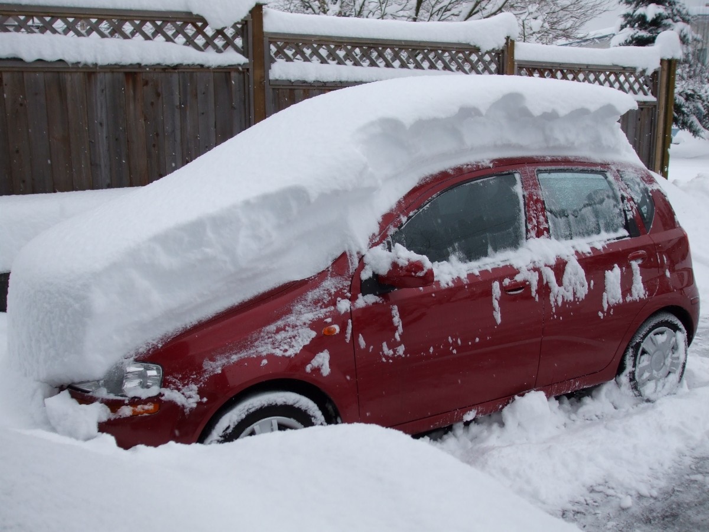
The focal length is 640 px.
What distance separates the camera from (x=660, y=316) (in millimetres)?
4070

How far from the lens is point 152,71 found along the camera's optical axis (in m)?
6.38

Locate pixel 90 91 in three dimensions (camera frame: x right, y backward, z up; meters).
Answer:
(-2.54, -6.12, 1.68)

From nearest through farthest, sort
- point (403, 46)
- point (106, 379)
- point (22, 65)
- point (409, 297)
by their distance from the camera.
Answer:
point (106, 379) → point (409, 297) → point (22, 65) → point (403, 46)

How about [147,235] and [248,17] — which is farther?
[248,17]

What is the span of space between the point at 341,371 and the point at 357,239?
2.01 ft

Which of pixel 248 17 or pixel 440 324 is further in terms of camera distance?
pixel 248 17

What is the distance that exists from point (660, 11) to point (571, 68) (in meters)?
11.2

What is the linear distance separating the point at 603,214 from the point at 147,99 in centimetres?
463

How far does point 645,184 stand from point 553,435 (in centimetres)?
174

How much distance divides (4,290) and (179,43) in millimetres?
2985

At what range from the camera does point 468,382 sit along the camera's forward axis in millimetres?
3316

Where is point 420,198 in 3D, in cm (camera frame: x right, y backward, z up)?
(33, -316, 33)

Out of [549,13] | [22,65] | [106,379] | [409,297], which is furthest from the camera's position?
[549,13]

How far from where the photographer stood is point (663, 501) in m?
3.01

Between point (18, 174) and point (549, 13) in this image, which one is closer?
point (18, 174)

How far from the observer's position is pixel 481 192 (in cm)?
337

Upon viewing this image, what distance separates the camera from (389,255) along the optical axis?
296 cm

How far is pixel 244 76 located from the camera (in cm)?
688

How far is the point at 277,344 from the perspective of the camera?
276cm

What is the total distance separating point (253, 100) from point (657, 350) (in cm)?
479

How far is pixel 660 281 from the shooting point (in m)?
3.97

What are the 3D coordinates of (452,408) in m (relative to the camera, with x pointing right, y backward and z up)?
(0.51, -3.31, -0.74)
